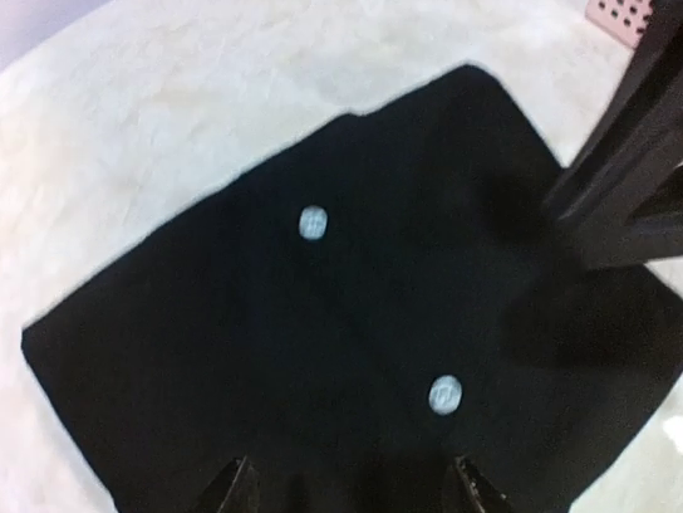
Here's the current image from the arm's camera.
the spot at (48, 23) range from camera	32.8 cm
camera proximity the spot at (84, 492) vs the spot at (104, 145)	The spot at (84, 492)
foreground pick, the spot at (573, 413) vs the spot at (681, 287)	The spot at (573, 413)
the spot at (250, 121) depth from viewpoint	26.4 cm
